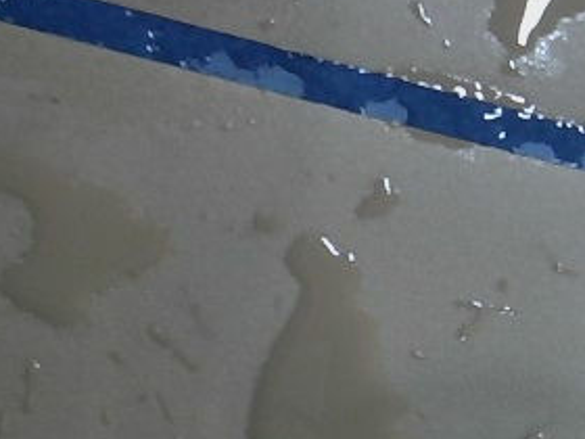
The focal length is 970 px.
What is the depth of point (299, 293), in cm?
21.2
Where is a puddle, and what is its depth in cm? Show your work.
Position in the image: (324, 423)
Edges: (250, 404), (389, 384)
Size in the image = √((389 − 250)² + (404 − 384)²) = 140 px
Physical size ≈ 3.1 cm
Distance = focal length × physical size ÷ size in the image = 970 × 3.1 ÷ 140 = 21.5 cm
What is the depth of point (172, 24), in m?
0.211
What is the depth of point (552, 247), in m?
0.222
